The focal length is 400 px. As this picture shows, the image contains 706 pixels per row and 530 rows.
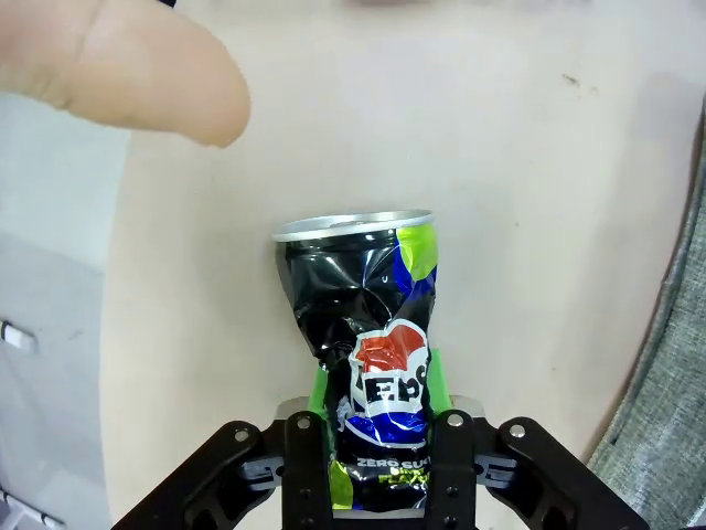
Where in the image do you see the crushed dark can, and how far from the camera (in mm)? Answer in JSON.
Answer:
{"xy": [370, 320], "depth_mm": 122}

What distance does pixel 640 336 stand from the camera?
0.181 metres

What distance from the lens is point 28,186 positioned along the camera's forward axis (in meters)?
0.918

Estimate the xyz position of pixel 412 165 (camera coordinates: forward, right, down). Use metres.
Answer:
(0.148, 0.021, -0.040)

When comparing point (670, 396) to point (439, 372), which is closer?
point (439, 372)

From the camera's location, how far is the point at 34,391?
1075mm

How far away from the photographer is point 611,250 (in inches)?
6.56

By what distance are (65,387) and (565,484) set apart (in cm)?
150.6

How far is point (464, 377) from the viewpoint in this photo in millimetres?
171

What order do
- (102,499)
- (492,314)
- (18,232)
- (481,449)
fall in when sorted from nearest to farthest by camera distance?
(481,449) < (492,314) < (18,232) < (102,499)

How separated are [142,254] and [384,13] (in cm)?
13.4

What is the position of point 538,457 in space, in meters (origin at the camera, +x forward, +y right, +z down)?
(0.087, 0.046, 0.047)

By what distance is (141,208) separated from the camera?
0.458 ft

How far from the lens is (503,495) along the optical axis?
98 mm

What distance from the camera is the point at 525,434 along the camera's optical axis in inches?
3.83

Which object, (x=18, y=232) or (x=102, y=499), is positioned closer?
(x=18, y=232)

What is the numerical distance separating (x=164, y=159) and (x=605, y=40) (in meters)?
0.204

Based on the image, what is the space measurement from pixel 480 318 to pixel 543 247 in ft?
0.137
